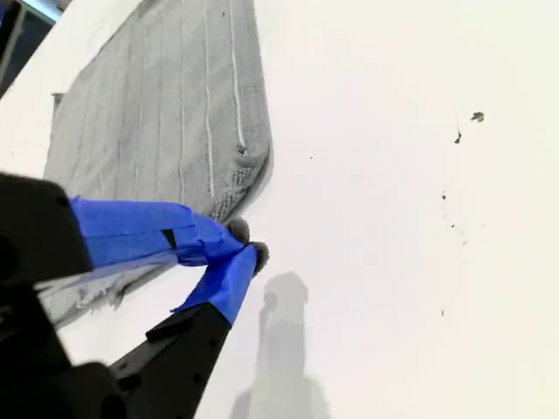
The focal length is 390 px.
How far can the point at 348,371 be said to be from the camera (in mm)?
131

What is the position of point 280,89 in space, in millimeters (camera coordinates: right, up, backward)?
(-1, 62, -204)

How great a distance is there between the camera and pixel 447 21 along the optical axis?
0.495 feet

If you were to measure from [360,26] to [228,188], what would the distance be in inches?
3.85

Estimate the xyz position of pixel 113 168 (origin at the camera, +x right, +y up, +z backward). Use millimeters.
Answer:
(-135, 32, -316)

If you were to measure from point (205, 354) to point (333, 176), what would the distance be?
9.0 centimetres

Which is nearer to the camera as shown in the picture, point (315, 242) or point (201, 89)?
point (315, 242)

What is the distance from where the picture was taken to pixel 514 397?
3.96 inches

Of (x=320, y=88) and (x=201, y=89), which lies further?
(x=201, y=89)

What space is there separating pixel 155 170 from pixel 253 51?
0.328 feet

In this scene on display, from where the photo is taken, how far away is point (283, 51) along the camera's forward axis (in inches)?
8.44

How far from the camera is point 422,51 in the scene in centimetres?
15.4

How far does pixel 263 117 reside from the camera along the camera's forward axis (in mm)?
205

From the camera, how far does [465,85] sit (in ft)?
0.45

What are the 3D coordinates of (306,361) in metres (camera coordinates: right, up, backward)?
(0.008, -0.055, -0.142)

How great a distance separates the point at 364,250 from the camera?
0.466 feet

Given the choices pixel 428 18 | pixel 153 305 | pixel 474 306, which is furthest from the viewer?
pixel 153 305

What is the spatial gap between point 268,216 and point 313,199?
0.082 feet

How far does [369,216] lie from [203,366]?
7.9 cm

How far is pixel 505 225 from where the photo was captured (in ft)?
0.38

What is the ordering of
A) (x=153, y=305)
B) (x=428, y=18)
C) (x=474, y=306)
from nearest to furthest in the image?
(x=474, y=306), (x=428, y=18), (x=153, y=305)

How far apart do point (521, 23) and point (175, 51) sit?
0.24 m

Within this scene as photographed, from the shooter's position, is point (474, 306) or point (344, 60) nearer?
point (474, 306)
